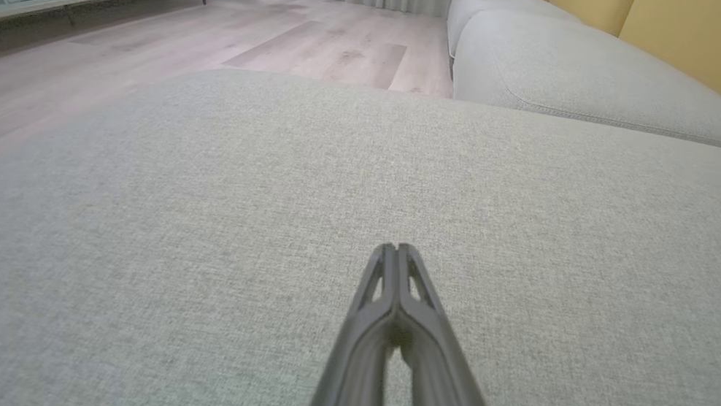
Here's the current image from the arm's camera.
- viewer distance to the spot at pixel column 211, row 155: 26 centimeters.
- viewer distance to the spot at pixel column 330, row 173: 24 centimeters.
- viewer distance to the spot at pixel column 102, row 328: 15 centimeters.
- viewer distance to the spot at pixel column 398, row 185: 24 centimeters.
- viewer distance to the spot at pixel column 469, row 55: 107 centimeters.
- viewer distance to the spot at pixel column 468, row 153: 28 centimeters.
